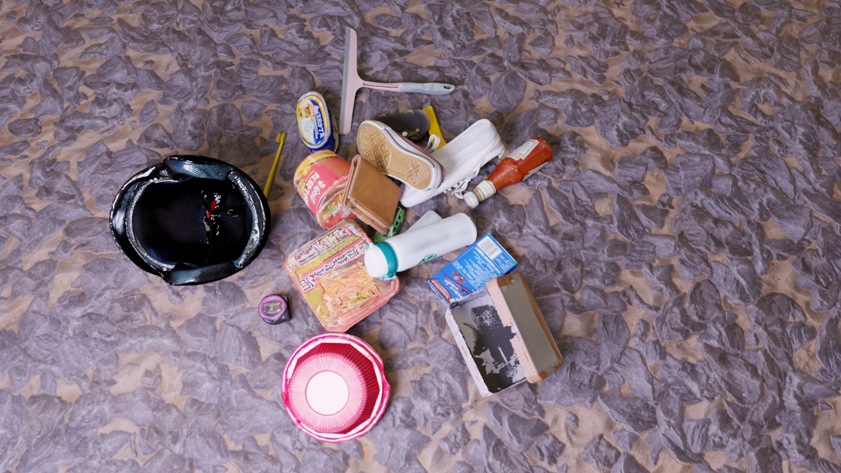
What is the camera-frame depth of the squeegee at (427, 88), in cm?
134.0
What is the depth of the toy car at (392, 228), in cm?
120.3
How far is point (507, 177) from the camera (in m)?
1.197
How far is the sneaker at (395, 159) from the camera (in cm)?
119.7
